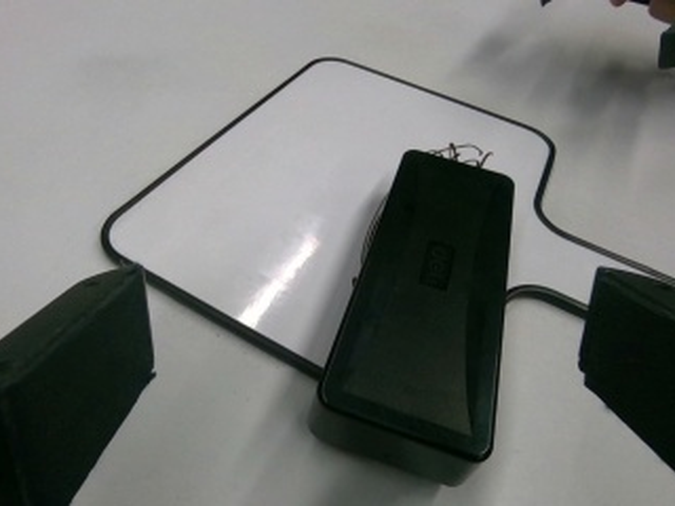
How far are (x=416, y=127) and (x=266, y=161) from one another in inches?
3.62

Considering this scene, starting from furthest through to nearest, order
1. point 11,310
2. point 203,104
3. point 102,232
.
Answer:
point 203,104, point 102,232, point 11,310

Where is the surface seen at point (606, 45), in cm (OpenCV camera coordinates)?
(22.2, -17.2, 38.1)

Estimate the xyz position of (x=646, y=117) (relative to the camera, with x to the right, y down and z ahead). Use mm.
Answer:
(208, -92, 312)

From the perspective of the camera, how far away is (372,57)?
32.5cm

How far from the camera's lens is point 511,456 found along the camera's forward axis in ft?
0.501

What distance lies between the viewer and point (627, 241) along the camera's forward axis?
22.8cm

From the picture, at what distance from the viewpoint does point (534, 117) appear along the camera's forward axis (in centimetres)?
29.7

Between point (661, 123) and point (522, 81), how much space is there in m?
0.094

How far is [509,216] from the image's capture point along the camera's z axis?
183mm

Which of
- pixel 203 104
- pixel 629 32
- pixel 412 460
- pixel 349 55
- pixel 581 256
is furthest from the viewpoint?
pixel 629 32

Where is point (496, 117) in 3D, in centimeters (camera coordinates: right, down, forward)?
(9.8, -8.4, 28.4)

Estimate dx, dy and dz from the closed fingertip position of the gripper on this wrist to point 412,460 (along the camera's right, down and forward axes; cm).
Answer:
(1.5, 5.2, 1.7)

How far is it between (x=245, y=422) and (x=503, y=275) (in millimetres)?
101

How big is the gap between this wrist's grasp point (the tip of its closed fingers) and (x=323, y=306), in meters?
0.068

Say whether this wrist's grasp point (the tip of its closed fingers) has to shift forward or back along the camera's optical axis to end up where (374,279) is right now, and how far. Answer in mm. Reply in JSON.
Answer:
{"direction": "forward", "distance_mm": 39}

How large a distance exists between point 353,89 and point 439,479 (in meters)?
0.228

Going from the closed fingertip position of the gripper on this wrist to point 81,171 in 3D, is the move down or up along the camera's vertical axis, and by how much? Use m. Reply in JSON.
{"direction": "up", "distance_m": 0.047}

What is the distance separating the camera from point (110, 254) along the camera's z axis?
0.184 metres

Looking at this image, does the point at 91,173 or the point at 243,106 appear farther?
the point at 243,106

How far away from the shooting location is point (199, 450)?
0.467 ft

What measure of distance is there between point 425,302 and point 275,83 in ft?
0.648

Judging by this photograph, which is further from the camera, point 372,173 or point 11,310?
point 372,173

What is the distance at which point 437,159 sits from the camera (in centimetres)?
19.9

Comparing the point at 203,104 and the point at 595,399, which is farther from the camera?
the point at 203,104

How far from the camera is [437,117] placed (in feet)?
0.908

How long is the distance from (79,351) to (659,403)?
92mm
